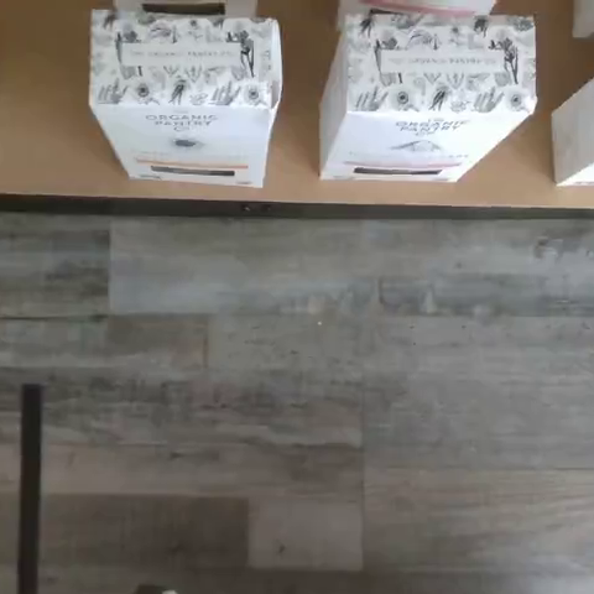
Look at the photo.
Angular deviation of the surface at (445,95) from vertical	81°
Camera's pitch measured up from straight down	7°
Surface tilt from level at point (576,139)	89°
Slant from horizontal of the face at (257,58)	11°
